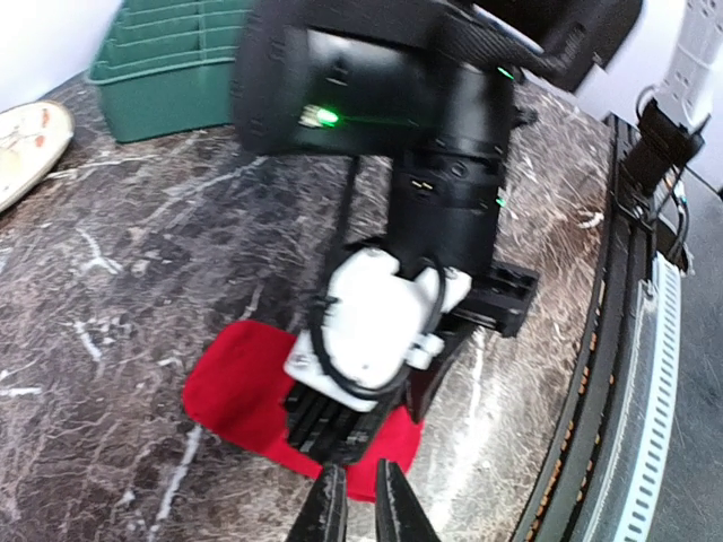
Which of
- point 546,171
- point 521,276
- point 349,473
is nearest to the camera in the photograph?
point 521,276

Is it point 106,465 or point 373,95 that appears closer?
point 373,95

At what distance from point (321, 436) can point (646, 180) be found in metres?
0.520

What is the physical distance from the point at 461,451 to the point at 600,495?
4.90 inches

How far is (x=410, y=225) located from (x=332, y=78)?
0.078 meters

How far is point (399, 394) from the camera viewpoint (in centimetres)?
14.9

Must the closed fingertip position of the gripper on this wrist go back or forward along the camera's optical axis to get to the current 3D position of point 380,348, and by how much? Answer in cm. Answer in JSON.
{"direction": "forward", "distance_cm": 4.3}

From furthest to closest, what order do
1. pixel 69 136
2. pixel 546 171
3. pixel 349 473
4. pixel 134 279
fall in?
pixel 546 171
pixel 69 136
pixel 134 279
pixel 349 473

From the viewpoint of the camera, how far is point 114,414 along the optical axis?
0.209 metres

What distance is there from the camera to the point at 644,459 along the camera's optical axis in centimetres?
23.1

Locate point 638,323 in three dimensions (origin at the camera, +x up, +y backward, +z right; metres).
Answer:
(-0.050, -0.304, 0.278)

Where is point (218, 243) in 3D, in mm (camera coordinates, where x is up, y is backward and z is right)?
(23, -292, -105)

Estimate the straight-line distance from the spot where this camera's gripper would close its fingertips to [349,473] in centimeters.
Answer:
13.0

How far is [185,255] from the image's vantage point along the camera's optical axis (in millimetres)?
282

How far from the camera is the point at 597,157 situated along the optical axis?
1.499ft

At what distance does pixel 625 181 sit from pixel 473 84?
0.436 meters

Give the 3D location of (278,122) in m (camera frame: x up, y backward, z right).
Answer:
(0.042, -0.101, -0.021)

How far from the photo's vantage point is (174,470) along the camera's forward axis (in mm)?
199

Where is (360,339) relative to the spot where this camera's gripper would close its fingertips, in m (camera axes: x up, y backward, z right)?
(0.028, -0.046, 0.001)

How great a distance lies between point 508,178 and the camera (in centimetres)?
38.9

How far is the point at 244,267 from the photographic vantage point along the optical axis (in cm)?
28.4

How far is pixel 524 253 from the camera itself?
33.3 cm

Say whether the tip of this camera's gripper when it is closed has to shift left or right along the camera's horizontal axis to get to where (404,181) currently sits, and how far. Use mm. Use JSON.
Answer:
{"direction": "right", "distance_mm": 20}

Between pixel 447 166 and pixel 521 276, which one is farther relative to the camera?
pixel 521 276

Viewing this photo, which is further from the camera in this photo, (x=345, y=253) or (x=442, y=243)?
(x=345, y=253)

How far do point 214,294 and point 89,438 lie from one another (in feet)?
0.449

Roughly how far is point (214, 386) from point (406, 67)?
8.14 inches
